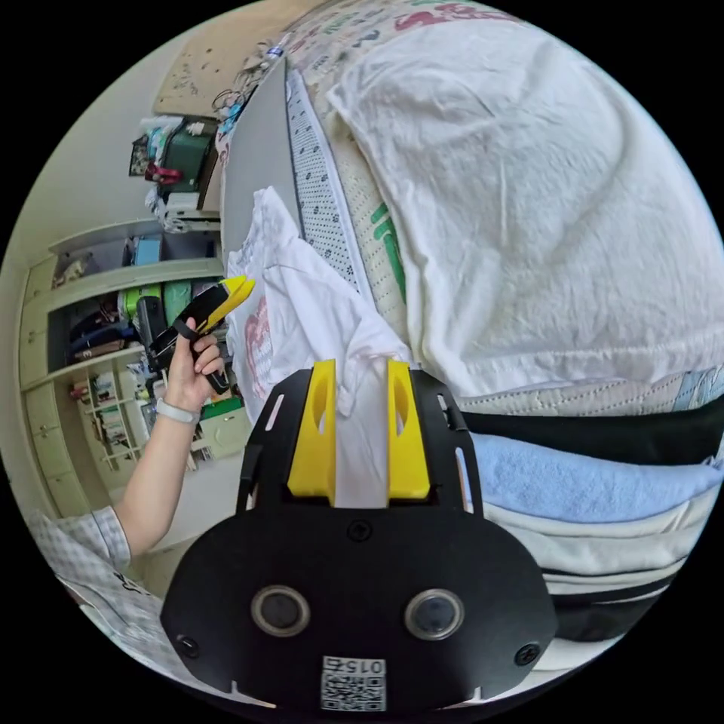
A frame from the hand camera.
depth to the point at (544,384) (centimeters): 11.1
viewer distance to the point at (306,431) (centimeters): 7.8
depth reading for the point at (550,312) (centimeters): 8.9
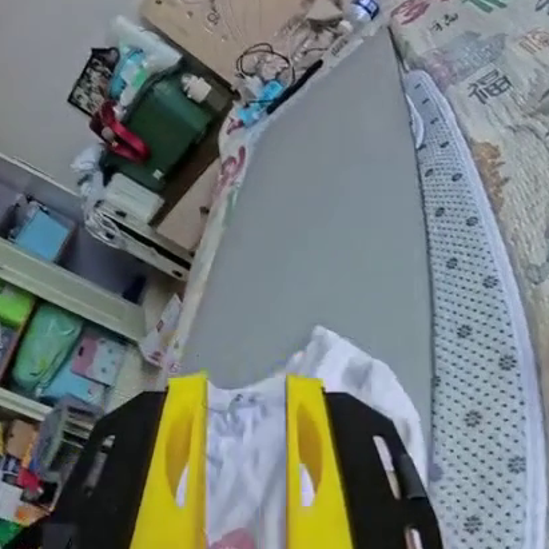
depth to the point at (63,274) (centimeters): 229.9
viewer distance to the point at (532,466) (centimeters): 18.0
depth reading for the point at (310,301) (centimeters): 46.7
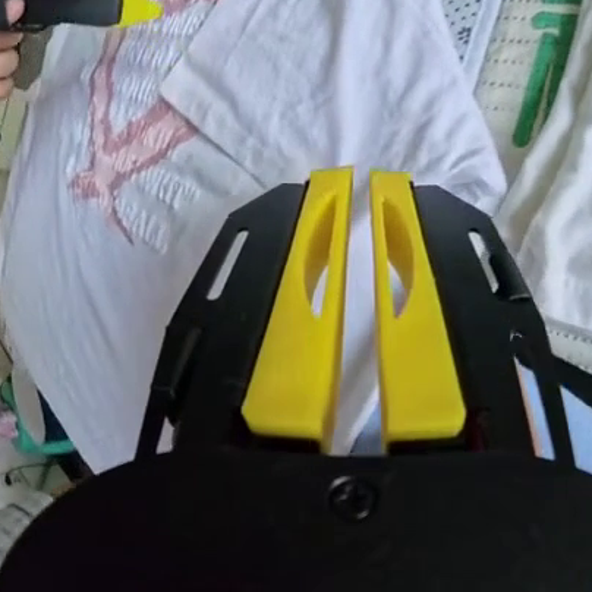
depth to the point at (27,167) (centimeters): 56.8
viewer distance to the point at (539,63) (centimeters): 19.0
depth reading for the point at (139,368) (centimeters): 41.3
